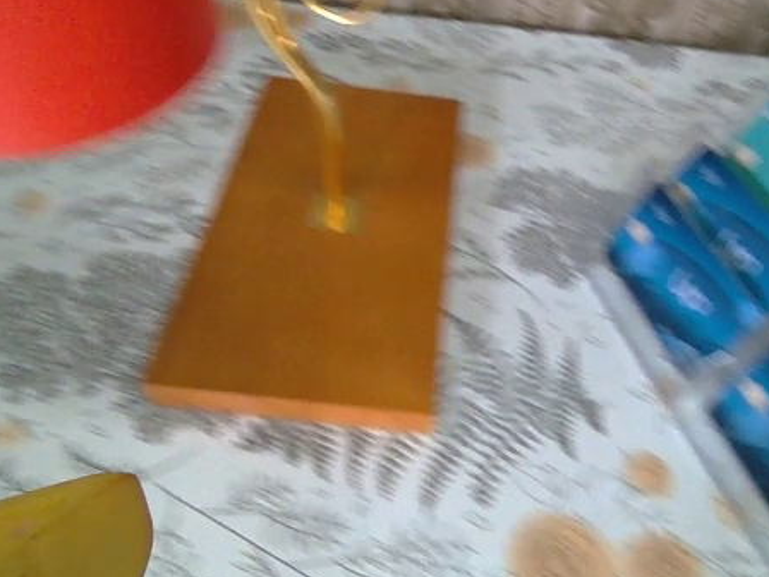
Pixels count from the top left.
Q: From this vantage point, how far off is the orange-brown slab?
A: That's 12.3 inches.
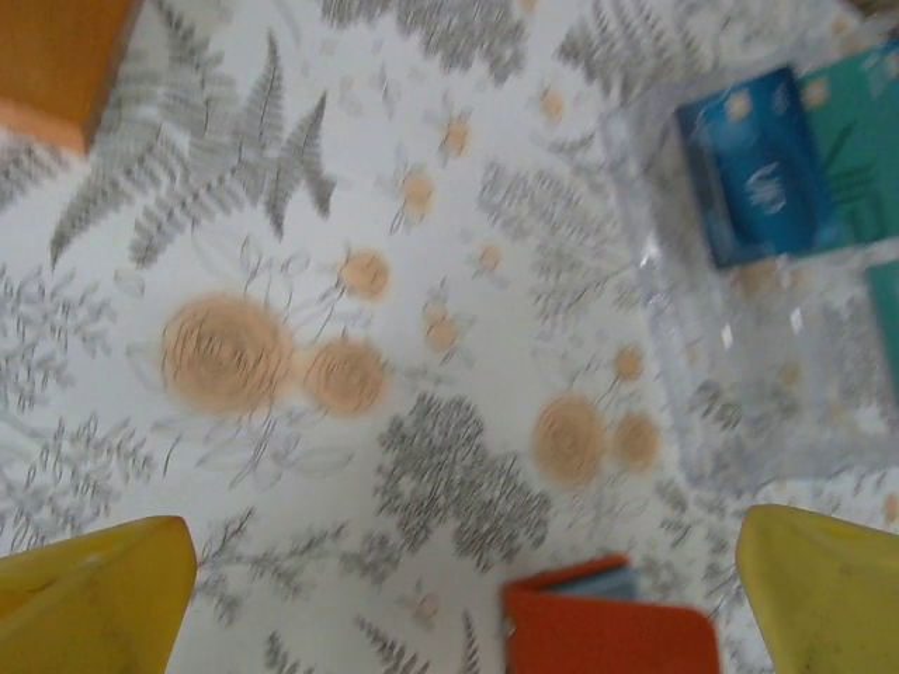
Q: From this vantage point, how far off is the credit cards?
A: That's 10.2 inches.
